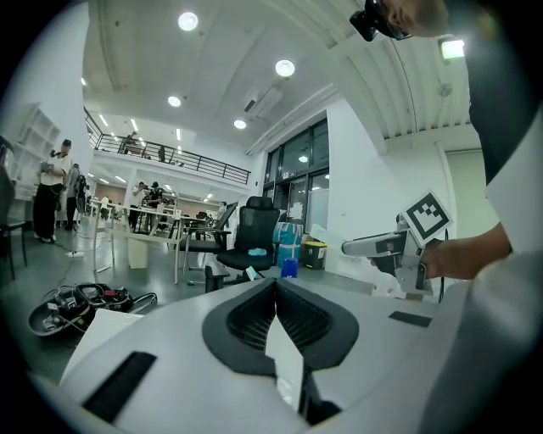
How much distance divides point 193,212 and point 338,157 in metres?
6.600

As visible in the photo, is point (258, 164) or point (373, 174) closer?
point (373, 174)

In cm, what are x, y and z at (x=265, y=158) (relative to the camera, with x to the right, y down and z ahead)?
(-31.5, -276.0, 570.9)

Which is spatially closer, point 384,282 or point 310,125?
point 384,282

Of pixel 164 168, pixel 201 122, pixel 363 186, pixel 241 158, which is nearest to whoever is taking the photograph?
pixel 363 186

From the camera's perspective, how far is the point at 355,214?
2.240 m

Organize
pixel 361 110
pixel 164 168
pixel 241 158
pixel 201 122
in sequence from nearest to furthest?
pixel 361 110 < pixel 164 168 < pixel 201 122 < pixel 241 158

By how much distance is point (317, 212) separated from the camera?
340.7cm

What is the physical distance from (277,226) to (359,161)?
2.212m

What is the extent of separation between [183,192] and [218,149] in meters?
2.803

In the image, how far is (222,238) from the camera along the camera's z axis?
130.4cm

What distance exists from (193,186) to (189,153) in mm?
1511

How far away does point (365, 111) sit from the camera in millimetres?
1162

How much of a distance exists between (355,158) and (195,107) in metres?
6.027

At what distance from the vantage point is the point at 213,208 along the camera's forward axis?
6.582 metres

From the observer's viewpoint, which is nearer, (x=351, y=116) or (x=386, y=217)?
(x=386, y=217)

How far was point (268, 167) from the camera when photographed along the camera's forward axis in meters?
5.734

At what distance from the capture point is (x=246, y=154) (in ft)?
20.449

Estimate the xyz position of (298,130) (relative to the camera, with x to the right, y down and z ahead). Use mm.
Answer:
(968, -3253, 4278)

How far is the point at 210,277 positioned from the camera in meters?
0.229

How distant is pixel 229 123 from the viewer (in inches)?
188.97

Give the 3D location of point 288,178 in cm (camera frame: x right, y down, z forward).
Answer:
(57.1, -134.6, 438.2)

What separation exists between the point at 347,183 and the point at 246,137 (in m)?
5.236
